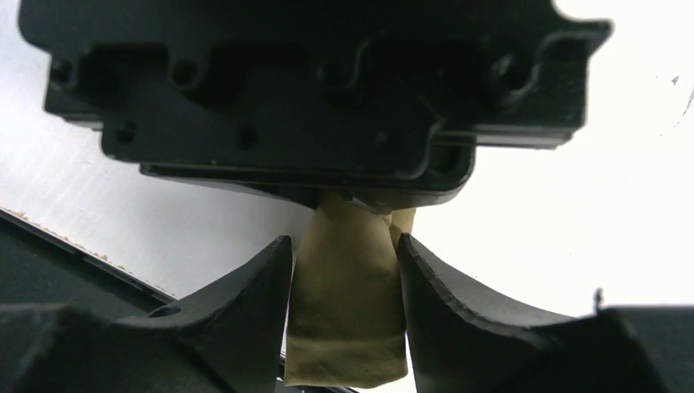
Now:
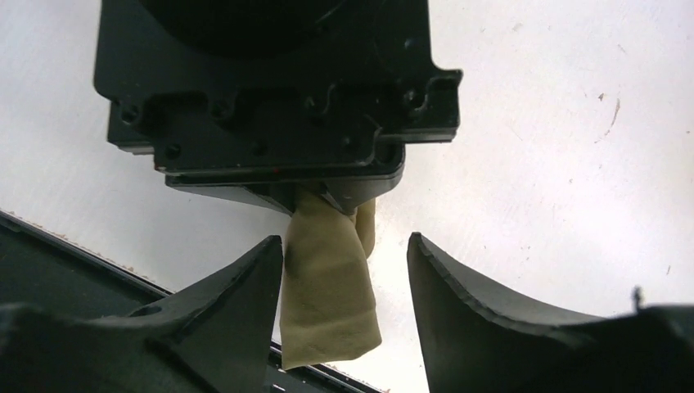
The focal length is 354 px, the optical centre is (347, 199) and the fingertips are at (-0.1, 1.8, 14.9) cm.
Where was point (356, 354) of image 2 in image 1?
[372, 382]
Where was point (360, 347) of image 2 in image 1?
[378, 376]
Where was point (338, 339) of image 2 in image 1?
[353, 362]
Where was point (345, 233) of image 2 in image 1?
[375, 238]
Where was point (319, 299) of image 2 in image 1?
[337, 311]
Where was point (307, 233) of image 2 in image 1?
[328, 237]
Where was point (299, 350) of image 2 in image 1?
[306, 367]
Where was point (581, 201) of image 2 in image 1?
[636, 204]
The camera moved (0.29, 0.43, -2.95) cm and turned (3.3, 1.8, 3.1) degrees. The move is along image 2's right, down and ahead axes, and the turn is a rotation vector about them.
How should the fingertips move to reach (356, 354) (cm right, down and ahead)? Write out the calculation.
In image 1: (372, 382)
Lens distortion: small
Without the rotation = (372, 382) rotated by (-3.3, -1.8, -3.1) degrees = (372, 407)
Parallax in y = 407 - 354 = 53 px
Pixels from centre = 407 - 199 = 208 px
Depth = (focal length * move down - pixels from centre * move ahead) / parallax = (354 * 0.43 - 208 * (-2.95)) / 53 = (152.22 - (-613.6)) / 53 = 765.82 / 53 = 14.4 cm
Right of the camera = (x - centre x) * depth / focal length = (356 - 347) * 14.4 / 354 = 0.4 cm
Down from the camera = (y - centre y) * depth / focal length = (354 - 199) * 14.4 / 354 = 6.3 cm
Offset = (right, down, depth) - fingertips = (0.4, 6.3, 14.4) - (-0.1, 1.8, 14.9) = (0.5, 4.5, -0.5) cm
Between the fingers? no
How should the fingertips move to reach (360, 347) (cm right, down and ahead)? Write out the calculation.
In image 1: (378, 376)
Lens distortion: small
Without the rotation = (378, 376) rotated by (-3.3, -1.8, -3.1) degrees = (378, 400)
Parallax in y = 400 - 347 = 53 px
Pixels from centre = 400 - 199 = 201 px
Depth = (focal length * move down - pixels from centre * move ahead) / parallax = (354 * 0.43 - 201 * (-2.95)) / 53 = (152.22 - (-592.95)) / 53 = 745.17 / 53 = 14.1 cm
Right of the camera = (x - centre x) * depth / focal length = (360 - 347) * 14.1 / 354 = 0.5 cm
Down from the camera = (y - centre y) * depth / focal length = (347 - 199) * 14.1 / 354 = 5.9 cm
Offset = (right, down, depth) - fingertips = (0.5, 5.9, 14.1) - (-0.1, 1.8, 14.9) = (0.6, 4.1, -0.8) cm
Between the fingers? no
